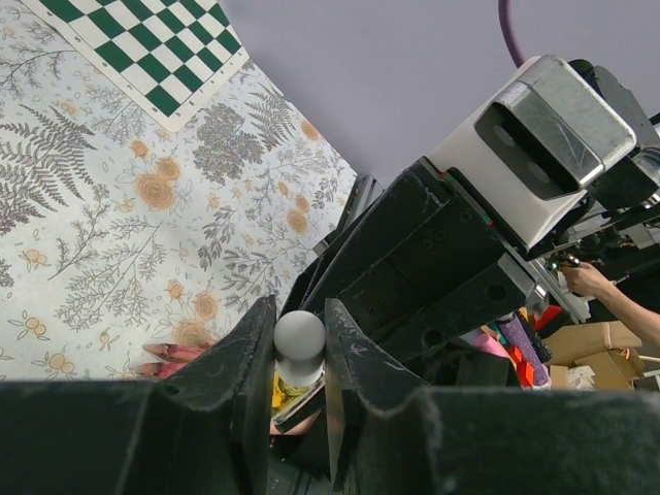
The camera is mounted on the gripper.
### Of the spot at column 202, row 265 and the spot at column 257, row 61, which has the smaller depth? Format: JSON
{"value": "spot at column 202, row 265"}

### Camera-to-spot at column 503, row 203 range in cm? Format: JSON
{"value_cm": 19.1}

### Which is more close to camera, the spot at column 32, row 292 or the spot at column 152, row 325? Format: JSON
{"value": "spot at column 32, row 292"}

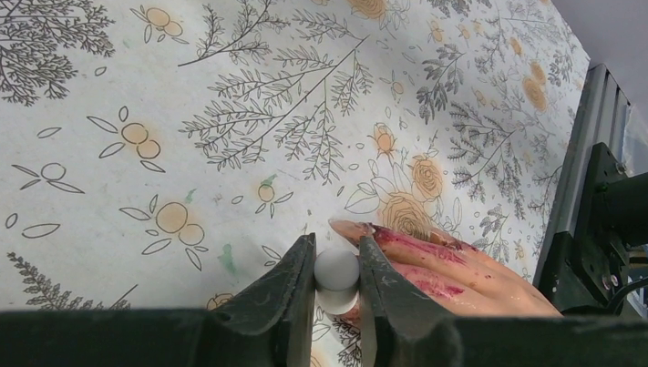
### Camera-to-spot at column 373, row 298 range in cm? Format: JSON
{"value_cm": 8.6}

